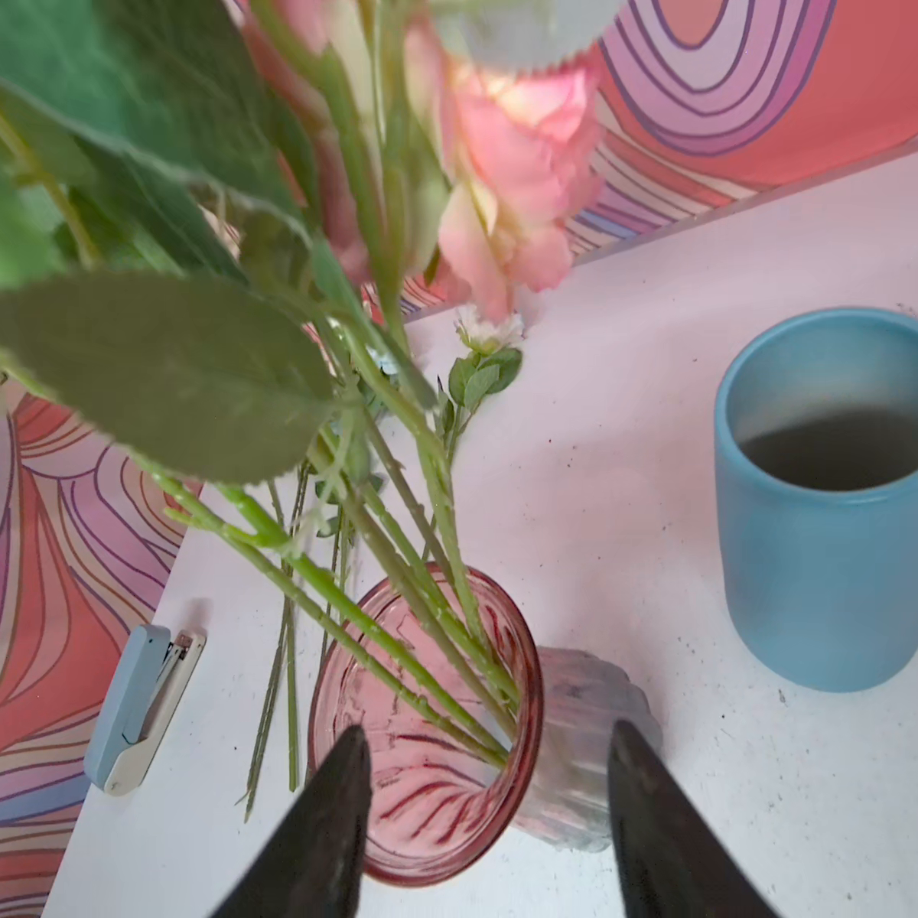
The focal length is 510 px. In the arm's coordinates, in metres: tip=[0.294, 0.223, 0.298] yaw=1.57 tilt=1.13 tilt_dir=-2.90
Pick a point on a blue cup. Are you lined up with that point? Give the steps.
Blue cup: at (840, 510)
Where the gripper would land if lowered vertically: (705, 816)
Gap right in the picture: about 0.081 m
Gap up in the picture: about 0.064 m
Picture right, in the arm's axes = (cos(yaw), sin(yaw)) = (cos(1.57), sin(1.57)) = (0.001, 1.000)
Picture up, in the arm's axes = (-sin(yaw), cos(yaw)) = (-1.000, 0.001)
Move = gap right * picture right + gap up * picture up = 0.081 * (0.001, 1.000) + 0.064 * (-1.000, 0.001) = (-0.064, 0.081) m
Goal = tip + move = (0.294, 0.223) + (-0.064, 0.081) = (0.230, 0.304) m
Distance to move = sqrt((-0.064)^2 + 0.081^2) = 0.103 m
Lined up (within 0.02 m)? 0.103 >= 0.02, so no
